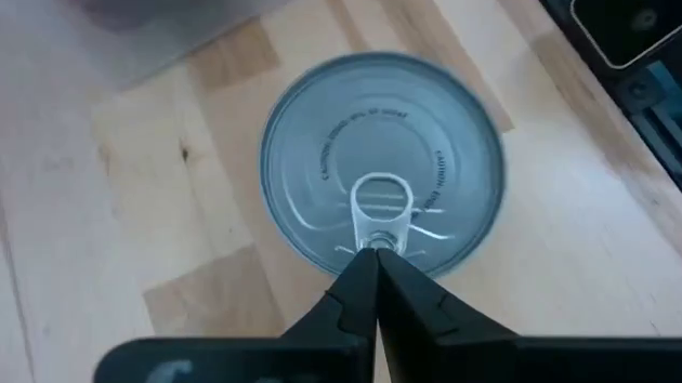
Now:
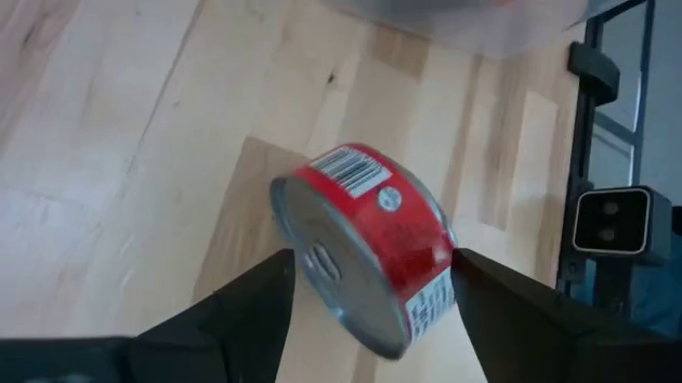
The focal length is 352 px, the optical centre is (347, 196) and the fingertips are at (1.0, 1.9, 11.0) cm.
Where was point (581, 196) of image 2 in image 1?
[572, 4]
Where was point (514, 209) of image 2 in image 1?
[506, 93]
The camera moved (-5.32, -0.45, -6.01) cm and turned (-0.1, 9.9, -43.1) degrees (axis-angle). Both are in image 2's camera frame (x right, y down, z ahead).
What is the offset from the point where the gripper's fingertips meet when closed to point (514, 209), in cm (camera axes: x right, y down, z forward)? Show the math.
In image 1: (506, 93)
Lens distortion: small
Without the rotation = (506, 93) rotated by (0.1, -9.9, 43.1) degrees = (467, 206)
Disparity in x = 467 - 514 = -47 px
Pixels from centre = 467 - 347 = 120 px
Depth = (focal length · move right - pixels from centre · move ahead) / disparity = (352 · (-5.32) - 120 · (-6.01)) / (-47) = (-1872.64 - (-721.2)) / (-47) = -1151.44 / (-47) = 24.5 cm
Right of the camera = (x - centre x) · depth / focal length = (514 - 347) · 24.5 / 352 = 11.6 cm
Down from the camera = (y - centre y) · depth / focal length = (209 - 196) · 24.5 / 352 = 0.9 cm
Offset = (right, down, depth) - fingertips = (11.6, 0.9, 24.5) - (1.0, 1.9, 11.0) = (10.6, -1.0, 13.5) cm
Between the fingers? no
